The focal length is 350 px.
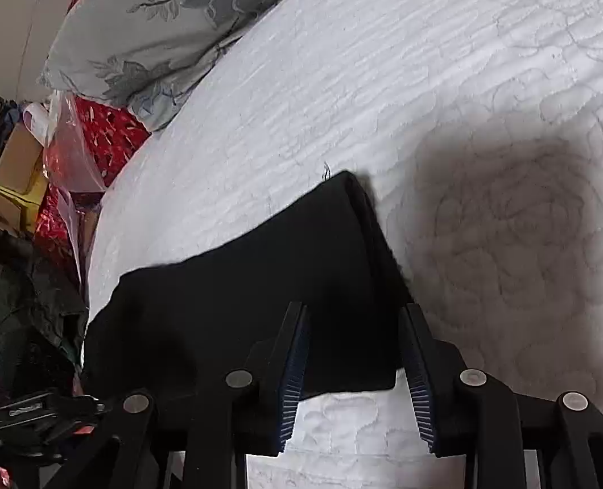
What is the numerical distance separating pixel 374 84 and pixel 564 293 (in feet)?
0.491

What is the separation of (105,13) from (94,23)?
0.082ft

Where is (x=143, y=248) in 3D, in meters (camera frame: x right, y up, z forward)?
(-0.194, -0.007, 0.399)

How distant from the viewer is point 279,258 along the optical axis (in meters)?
0.197

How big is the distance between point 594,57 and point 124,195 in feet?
2.310

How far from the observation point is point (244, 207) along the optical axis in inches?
9.76

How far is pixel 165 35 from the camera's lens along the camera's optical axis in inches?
14.73

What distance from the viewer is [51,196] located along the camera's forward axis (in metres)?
0.934

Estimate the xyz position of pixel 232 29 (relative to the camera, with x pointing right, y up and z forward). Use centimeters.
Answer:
(-10.2, 28.4, 40.0)

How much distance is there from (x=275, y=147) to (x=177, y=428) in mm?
202

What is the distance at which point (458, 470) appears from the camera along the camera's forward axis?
10.5 cm

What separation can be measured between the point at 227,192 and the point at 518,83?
0.712 ft

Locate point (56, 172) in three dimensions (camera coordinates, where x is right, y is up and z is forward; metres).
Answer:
(-0.702, 0.182, 0.798)

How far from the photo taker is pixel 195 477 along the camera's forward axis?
0.052 m

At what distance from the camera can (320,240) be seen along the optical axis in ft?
0.576

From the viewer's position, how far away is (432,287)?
13.3 cm

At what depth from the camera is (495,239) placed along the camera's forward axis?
11.6 cm

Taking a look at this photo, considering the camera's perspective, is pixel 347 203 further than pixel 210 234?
No

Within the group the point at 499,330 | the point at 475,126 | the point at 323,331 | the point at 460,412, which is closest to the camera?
the point at 460,412

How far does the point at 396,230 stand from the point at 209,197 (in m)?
0.187

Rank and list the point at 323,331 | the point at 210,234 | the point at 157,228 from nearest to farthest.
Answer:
the point at 323,331 → the point at 210,234 → the point at 157,228

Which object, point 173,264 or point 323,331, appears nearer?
point 323,331
